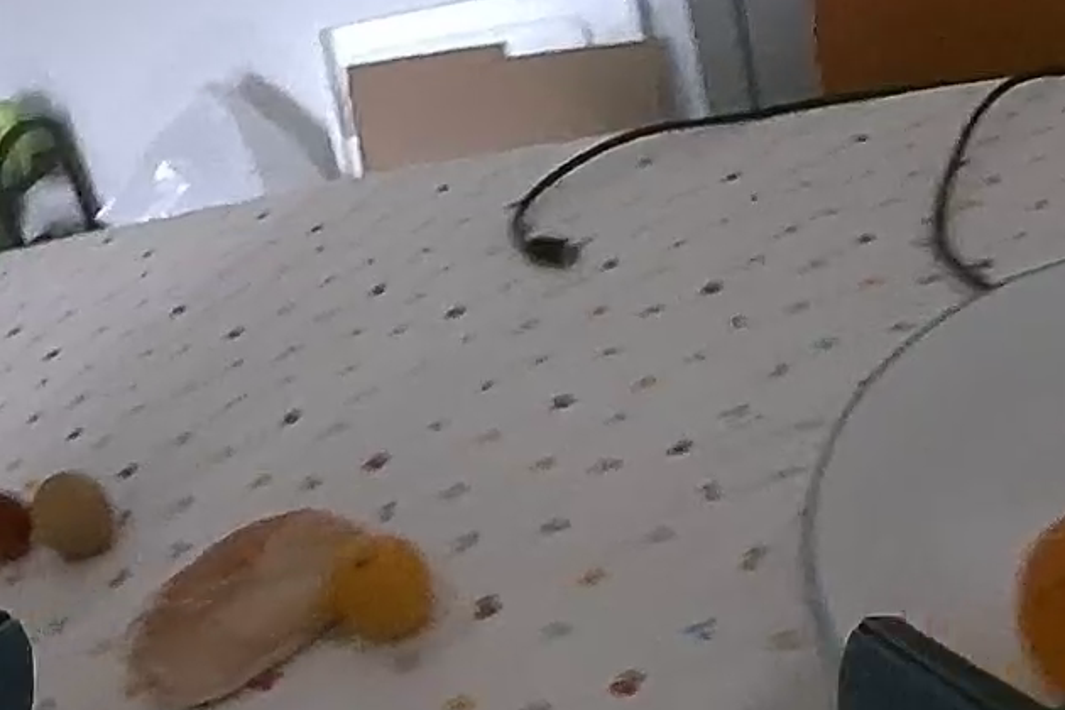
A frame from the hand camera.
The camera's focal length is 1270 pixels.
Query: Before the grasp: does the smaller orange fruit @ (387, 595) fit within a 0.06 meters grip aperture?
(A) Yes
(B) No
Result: A
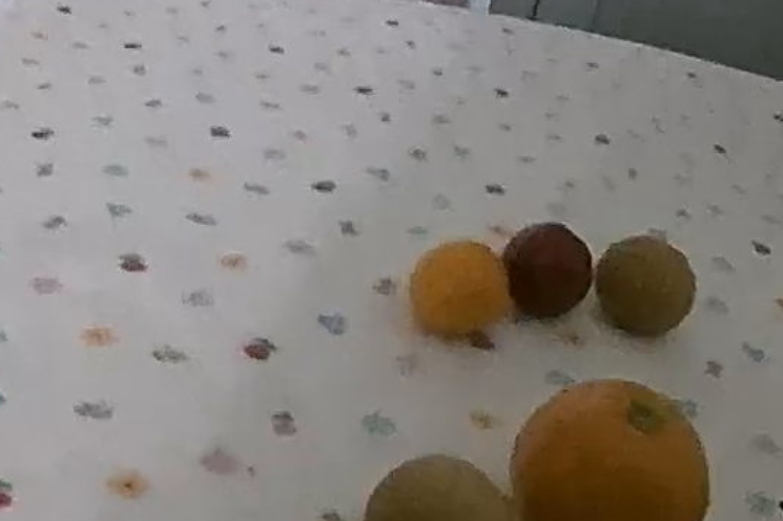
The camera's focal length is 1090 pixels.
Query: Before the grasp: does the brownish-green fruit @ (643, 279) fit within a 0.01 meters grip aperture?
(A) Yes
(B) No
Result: B
